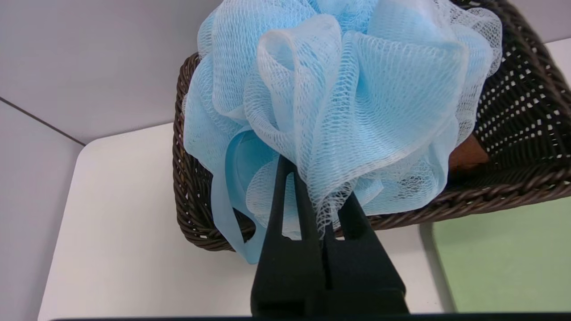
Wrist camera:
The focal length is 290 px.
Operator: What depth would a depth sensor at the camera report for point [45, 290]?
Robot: approximately 33.4 cm
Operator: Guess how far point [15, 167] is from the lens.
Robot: approximately 32.2 cm
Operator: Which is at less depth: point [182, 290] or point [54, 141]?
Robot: point [182, 290]
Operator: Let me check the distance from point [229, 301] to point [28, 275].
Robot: approximately 23.4 cm
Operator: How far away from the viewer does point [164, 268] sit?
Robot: approximately 31.4 cm
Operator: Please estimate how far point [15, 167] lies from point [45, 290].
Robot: approximately 14.7 cm
